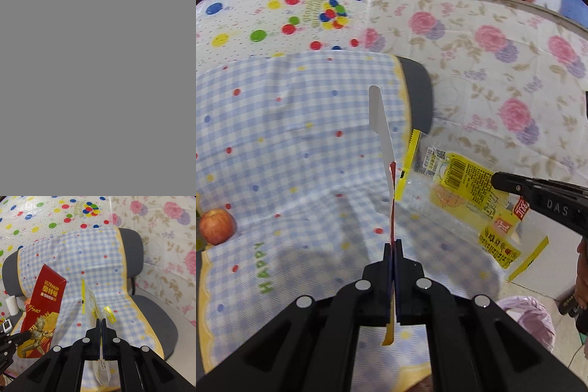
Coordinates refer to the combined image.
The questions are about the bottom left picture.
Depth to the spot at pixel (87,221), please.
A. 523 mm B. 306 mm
A.

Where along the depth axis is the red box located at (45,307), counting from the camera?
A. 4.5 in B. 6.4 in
B.

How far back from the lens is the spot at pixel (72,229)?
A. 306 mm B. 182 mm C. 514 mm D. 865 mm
C.

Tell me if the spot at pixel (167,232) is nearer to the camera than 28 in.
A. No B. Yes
B.

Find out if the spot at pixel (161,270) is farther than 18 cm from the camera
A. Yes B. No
A.

